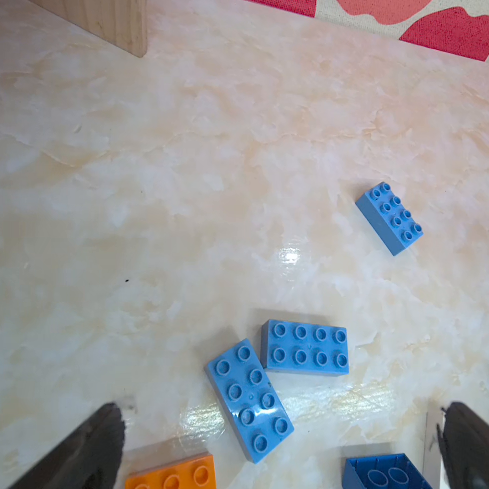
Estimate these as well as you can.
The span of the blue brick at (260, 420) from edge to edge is 3.2 cm.
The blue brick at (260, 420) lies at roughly 21.7 cm from the camera.
